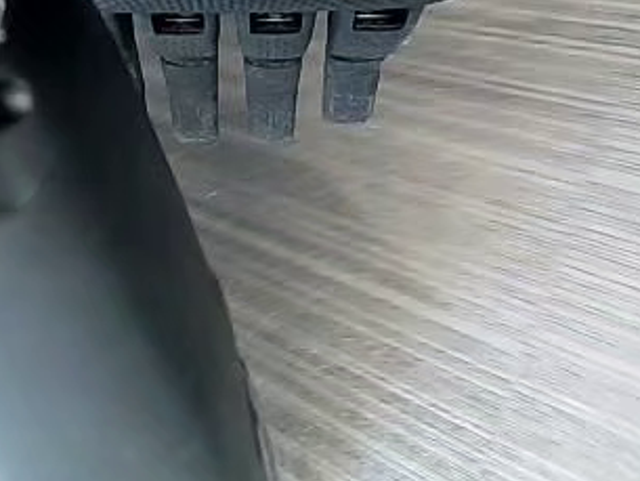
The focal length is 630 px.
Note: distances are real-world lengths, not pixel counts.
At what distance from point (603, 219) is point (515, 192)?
73mm

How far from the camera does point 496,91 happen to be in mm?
611

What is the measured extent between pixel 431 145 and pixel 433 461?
304 mm

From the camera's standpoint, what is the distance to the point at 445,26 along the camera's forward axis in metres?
0.624

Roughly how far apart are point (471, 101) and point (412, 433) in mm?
327

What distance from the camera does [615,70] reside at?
0.573 metres

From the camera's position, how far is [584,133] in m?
0.585

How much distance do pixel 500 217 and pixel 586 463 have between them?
8.62 inches

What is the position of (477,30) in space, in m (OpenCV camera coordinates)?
(0.146, -0.200, 0.613)

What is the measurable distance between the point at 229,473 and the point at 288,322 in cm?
64.3

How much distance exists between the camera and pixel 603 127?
580mm

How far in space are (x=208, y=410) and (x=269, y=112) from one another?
0.125m

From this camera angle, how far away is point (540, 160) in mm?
600

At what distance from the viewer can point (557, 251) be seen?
1.965 feet

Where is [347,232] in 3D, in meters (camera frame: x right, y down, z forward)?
(0.025, -0.010, 0.676)

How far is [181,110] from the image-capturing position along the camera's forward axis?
167mm

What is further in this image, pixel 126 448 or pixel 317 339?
pixel 317 339

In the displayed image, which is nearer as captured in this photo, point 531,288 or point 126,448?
point 126,448

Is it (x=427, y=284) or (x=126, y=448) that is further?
(x=427, y=284)

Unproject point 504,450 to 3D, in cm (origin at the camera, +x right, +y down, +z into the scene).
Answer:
(16.2, 18.8, 62.5)

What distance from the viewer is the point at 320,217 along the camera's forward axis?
27.09 inches
